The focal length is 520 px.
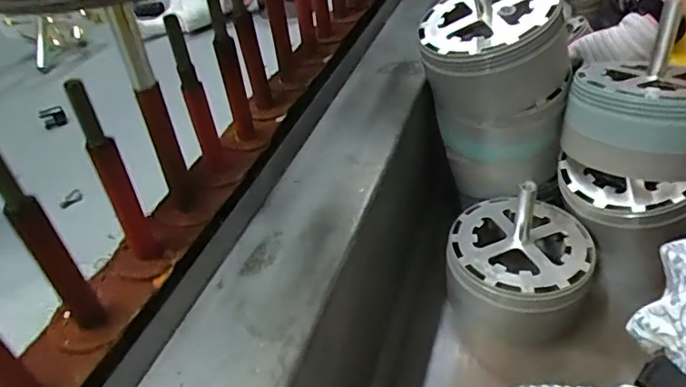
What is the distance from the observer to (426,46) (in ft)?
1.615

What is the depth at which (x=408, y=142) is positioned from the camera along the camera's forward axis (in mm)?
518

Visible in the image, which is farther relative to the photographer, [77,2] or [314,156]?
[314,156]

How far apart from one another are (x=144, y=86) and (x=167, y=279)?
4.86 inches

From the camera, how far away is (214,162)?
0.414m

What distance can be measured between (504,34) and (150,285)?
0.351 meters

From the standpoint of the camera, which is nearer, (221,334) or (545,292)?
(221,334)

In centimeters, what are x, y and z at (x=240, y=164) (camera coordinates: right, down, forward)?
(-8.4, -2.3, 42.6)

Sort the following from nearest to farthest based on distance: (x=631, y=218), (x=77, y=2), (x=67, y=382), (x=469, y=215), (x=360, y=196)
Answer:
(x=77, y=2) < (x=67, y=382) < (x=360, y=196) < (x=631, y=218) < (x=469, y=215)

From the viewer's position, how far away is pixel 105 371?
29.7cm

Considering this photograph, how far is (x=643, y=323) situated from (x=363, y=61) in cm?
38.8

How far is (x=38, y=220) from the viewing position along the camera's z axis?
0.872 ft

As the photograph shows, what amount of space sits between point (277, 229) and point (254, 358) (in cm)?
11.5

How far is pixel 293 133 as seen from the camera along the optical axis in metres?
0.476

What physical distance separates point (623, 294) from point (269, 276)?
0.389 metres

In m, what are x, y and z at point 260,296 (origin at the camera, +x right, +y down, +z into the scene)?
(-0.054, 0.067, 0.342)

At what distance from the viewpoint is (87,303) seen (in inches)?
11.93

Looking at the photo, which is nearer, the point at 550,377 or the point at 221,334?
the point at 221,334

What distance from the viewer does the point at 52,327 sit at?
30.7cm

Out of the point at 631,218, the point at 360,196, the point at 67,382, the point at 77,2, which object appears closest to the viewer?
the point at 77,2

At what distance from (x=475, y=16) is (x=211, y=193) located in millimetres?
295

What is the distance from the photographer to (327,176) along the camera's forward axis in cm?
42.9

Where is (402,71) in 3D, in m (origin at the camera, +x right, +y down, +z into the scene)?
(0.065, -0.134, 0.574)
